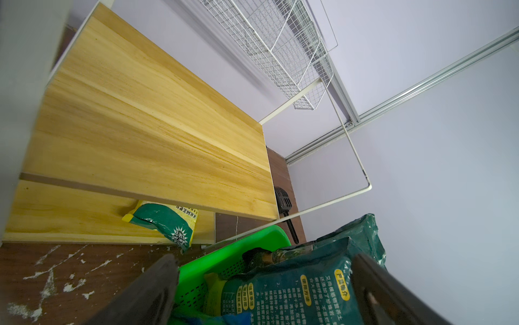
The green basket at (224, 262) is, relative to the gripper in this image, on the left.
For the yellow-and-green fertilizer bag at (172, 219) to end up where the green basket at (224, 262) is, the camera-frame move is 3.1 inches right, 4.1 inches down and 2.5 inches forward.
